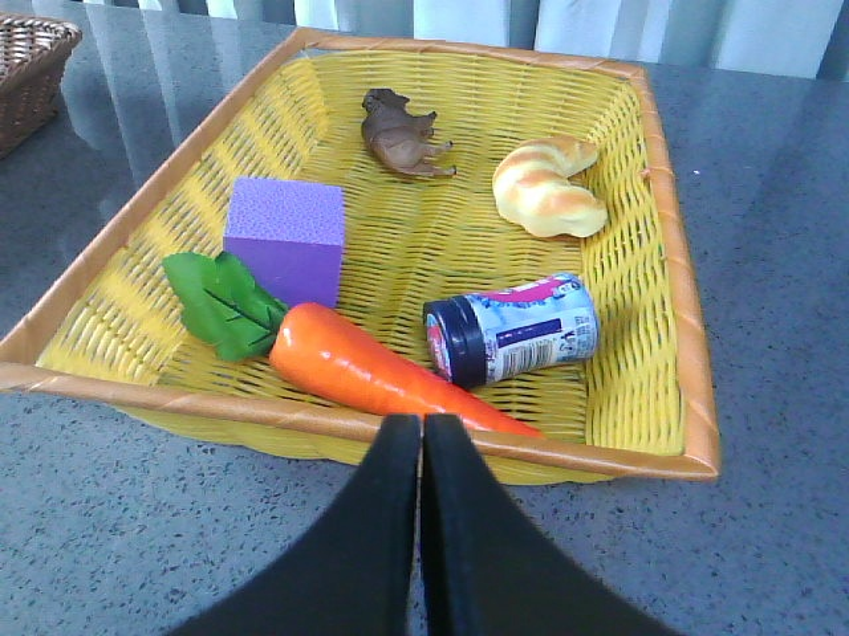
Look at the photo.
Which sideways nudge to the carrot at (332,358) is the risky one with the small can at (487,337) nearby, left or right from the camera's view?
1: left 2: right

2: right

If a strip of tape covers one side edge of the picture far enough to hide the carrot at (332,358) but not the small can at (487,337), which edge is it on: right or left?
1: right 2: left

2: left

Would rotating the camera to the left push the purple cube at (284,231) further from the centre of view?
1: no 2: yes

1: no

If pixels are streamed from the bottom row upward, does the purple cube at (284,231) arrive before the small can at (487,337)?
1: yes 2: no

2: no

